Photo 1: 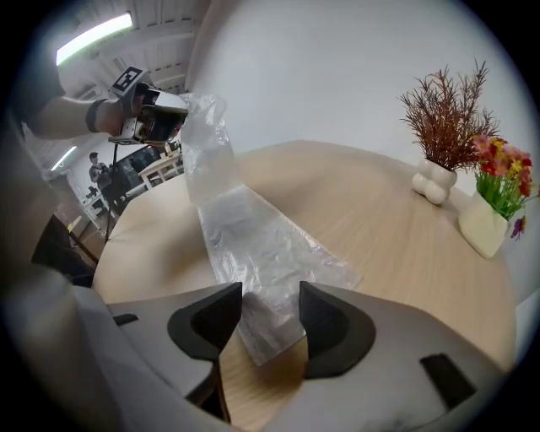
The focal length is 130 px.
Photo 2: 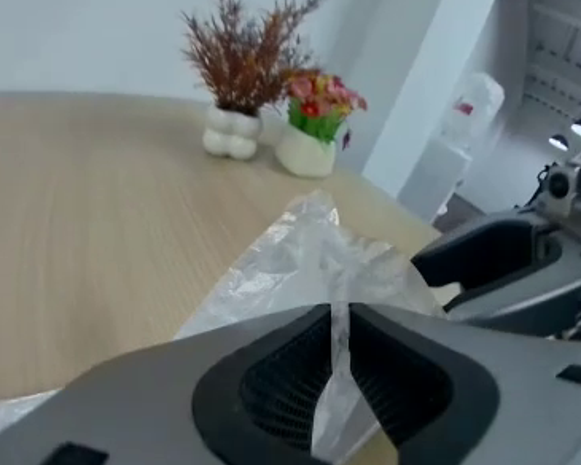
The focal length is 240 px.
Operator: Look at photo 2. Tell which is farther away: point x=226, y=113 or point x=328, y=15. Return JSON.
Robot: {"answer": "point x=328, y=15"}
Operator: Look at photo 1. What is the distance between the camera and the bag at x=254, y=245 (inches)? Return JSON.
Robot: {"answer_in": 6.0}
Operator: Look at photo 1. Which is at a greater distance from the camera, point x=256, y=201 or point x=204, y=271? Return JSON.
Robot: {"answer": "point x=256, y=201"}
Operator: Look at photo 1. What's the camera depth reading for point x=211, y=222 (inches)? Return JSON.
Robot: {"answer_in": 7.8}
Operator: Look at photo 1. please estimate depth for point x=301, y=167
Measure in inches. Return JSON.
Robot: {"answer_in": 13.6}
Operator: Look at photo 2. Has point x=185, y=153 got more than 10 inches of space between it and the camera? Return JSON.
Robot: {"answer": true}
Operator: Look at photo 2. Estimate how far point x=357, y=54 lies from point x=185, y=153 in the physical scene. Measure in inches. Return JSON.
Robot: {"answer_in": 32.6}
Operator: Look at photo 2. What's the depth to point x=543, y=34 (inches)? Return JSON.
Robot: {"answer_in": 63.7}
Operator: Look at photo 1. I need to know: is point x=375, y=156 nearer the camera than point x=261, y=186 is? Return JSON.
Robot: {"answer": false}
